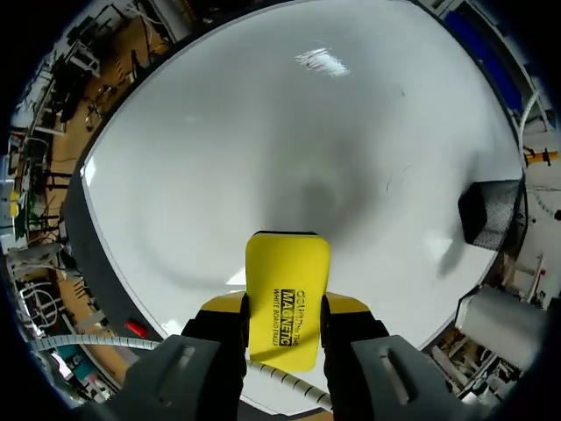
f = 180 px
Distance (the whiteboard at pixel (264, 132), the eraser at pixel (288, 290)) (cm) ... 13.8
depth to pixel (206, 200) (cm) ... 16.6
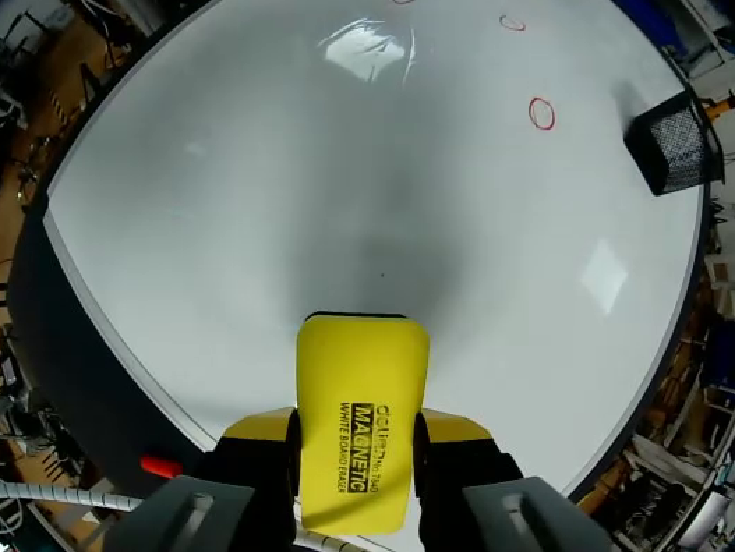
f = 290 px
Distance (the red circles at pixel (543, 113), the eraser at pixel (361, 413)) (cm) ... 24.1
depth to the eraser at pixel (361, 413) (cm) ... 9.1
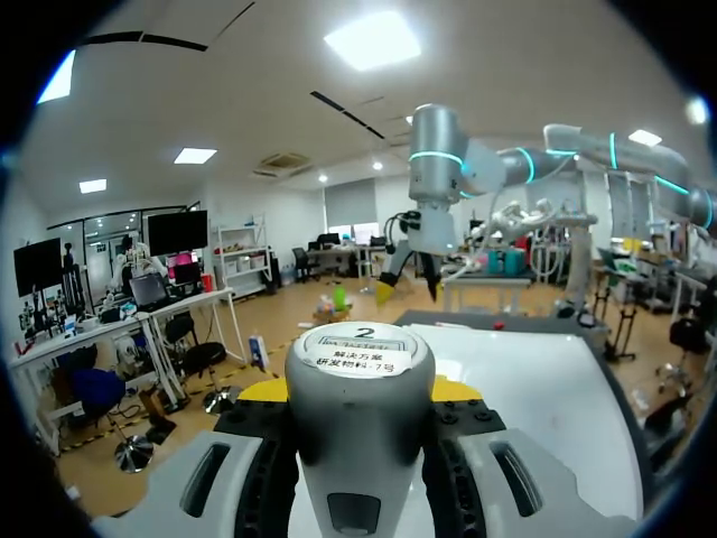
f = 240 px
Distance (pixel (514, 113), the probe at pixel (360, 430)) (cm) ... 358.8
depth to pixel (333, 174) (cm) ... 496.4
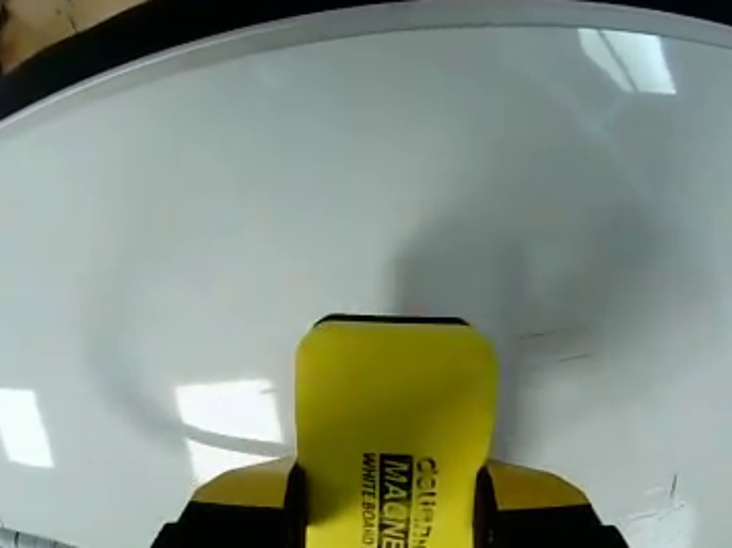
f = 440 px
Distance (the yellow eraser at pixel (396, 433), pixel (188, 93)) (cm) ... 17.2
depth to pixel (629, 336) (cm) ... 16.2
